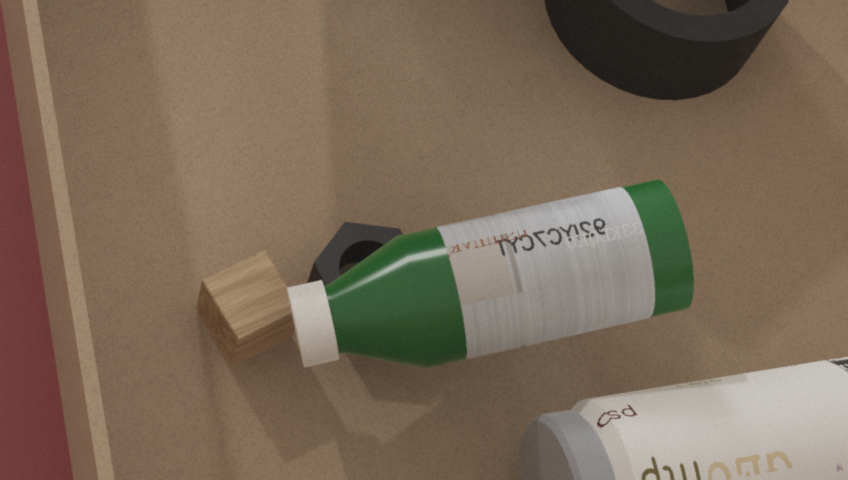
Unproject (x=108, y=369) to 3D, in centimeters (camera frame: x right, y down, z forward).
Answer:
(-12.0, 4.9, 60.7)

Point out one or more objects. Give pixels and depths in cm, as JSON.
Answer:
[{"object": "cube", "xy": [246, 308], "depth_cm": 60.0}]

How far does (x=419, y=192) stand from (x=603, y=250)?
11.6 centimetres

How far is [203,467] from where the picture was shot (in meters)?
0.598

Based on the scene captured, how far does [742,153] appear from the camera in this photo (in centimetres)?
71.3

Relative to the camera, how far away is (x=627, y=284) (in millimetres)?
581

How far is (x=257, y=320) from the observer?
59.9 centimetres

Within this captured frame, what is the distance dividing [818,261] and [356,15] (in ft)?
0.748

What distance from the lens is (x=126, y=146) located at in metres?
0.651

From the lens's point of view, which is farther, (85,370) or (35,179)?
(35,179)

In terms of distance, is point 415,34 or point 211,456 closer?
point 211,456

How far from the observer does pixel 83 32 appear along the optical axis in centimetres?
67.0

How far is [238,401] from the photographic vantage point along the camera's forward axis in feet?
2.009

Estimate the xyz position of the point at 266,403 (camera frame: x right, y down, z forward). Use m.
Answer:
(-0.060, 0.063, 0.614)

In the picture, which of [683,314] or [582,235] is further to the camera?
[683,314]

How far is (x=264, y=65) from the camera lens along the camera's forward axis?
0.682m

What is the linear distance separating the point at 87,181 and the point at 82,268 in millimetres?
38

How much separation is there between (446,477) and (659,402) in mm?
91
